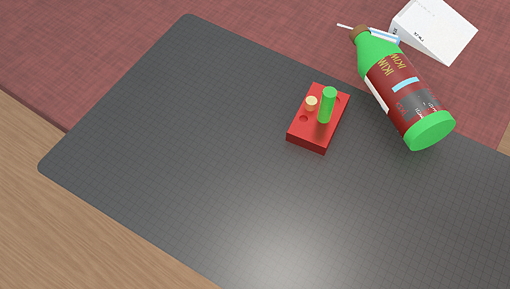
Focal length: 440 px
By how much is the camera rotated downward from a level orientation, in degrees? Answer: 59
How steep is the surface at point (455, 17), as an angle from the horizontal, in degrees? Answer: 15
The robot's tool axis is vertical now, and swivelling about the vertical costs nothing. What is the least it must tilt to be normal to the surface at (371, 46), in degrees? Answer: 37
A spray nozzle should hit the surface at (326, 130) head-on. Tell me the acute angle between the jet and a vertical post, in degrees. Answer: 0
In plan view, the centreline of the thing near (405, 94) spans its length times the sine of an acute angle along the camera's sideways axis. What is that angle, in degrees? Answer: 22
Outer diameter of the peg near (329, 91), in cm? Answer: 2
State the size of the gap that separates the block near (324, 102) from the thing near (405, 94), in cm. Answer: 3
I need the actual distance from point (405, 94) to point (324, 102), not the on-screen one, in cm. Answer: 11
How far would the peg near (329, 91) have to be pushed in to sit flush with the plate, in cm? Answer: 6
